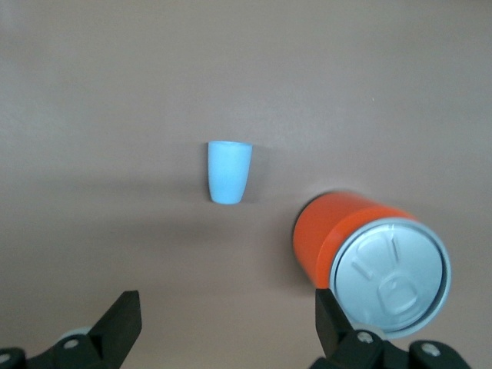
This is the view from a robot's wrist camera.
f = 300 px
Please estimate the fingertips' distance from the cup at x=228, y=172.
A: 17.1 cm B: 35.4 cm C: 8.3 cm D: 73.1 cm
B
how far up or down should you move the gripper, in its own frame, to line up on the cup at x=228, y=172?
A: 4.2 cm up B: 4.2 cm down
A
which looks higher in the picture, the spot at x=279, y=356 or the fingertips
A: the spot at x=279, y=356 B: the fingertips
B
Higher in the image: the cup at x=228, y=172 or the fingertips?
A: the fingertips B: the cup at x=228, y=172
B
